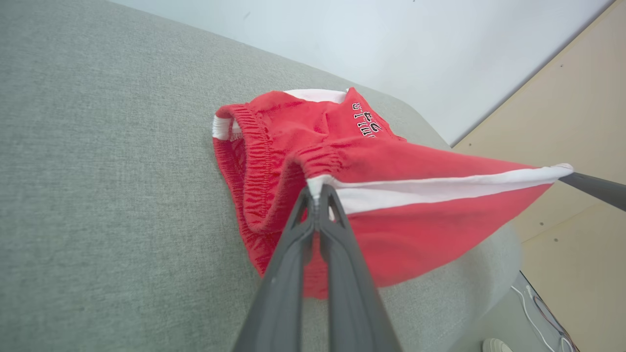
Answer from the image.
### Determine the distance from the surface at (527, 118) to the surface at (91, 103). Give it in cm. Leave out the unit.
146.8

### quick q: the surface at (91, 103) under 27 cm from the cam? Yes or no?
yes

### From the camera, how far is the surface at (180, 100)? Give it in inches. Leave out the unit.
8.1

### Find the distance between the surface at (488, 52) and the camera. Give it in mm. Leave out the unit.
848

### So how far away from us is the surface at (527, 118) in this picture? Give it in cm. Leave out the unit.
104.2

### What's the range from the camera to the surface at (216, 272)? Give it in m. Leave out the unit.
0.147

